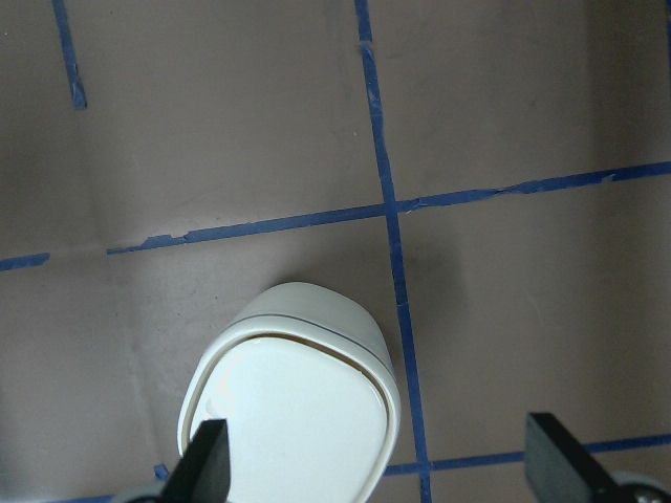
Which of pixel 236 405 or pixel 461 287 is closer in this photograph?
pixel 236 405

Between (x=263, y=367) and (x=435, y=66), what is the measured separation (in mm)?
265

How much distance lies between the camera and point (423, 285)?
41.4 cm

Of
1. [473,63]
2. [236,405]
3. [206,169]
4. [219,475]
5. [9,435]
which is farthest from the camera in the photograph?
[9,435]

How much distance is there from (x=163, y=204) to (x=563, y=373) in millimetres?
375

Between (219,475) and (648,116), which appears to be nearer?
(219,475)

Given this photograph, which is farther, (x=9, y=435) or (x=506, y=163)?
(x=9, y=435)

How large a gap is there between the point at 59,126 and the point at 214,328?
21.6 cm

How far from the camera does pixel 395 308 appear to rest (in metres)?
0.419

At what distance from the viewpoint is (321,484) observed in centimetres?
29.8

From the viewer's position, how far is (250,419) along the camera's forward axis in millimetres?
292

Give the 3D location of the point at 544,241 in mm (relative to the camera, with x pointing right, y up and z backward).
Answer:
(169, 6, -403)

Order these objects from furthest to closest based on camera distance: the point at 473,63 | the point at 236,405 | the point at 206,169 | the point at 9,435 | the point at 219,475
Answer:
the point at 9,435 > the point at 206,169 > the point at 473,63 > the point at 236,405 > the point at 219,475

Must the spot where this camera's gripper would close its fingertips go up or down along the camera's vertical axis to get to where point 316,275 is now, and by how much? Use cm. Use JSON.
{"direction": "up", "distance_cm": 3.7}

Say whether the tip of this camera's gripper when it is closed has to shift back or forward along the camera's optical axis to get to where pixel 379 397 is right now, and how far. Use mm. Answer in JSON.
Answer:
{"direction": "forward", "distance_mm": 128}

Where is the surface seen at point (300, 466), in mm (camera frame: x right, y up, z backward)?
(-25, -134, -296)

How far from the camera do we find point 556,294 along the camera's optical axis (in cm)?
41.0

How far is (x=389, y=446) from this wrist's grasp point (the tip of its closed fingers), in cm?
14.9

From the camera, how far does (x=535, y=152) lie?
391 mm

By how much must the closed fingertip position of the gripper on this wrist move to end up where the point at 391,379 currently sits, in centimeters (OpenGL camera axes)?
(2.0, -2.0, -13.7)

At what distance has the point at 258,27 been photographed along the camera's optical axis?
1.263 ft

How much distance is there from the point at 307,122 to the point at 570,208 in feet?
0.744

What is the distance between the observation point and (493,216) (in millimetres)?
401

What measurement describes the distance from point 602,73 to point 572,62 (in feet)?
0.082

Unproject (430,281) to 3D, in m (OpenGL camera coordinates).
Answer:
(0.075, -0.028, -0.413)

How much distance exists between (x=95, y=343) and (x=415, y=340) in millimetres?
288

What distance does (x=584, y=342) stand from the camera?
0.416m
